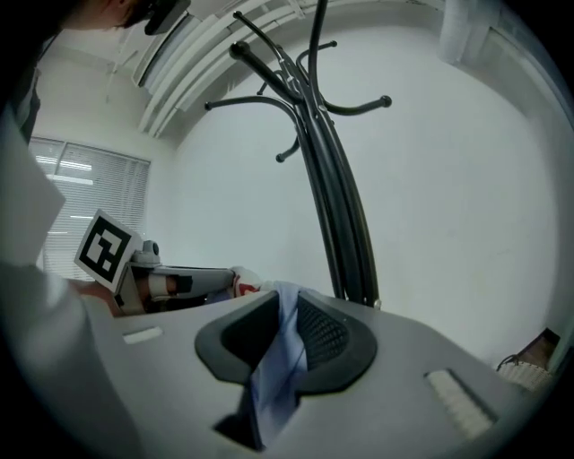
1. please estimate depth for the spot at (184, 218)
Around 106.6 cm.
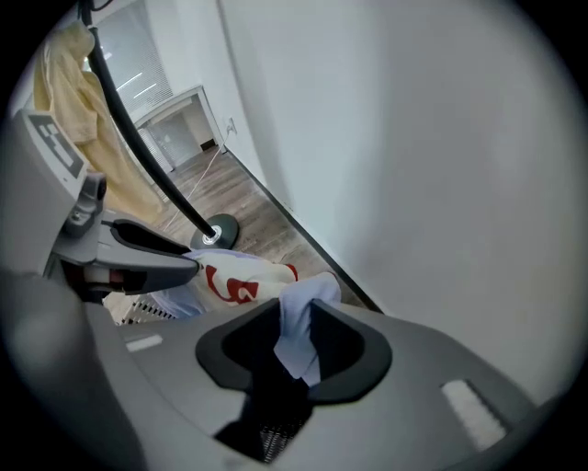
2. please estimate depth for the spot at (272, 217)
Around 66.5 cm.
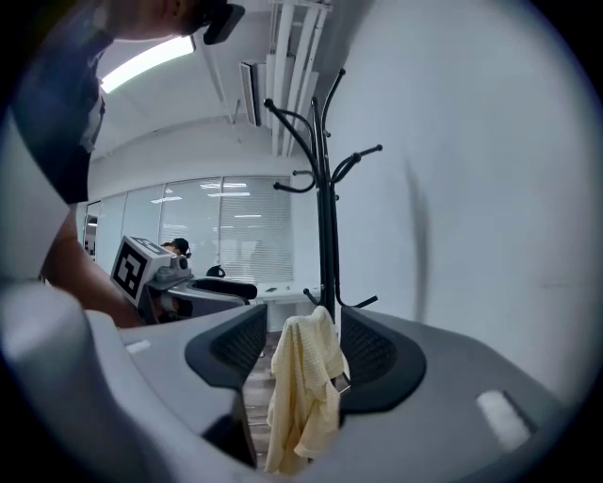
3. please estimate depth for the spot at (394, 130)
Around 49.4 cm.
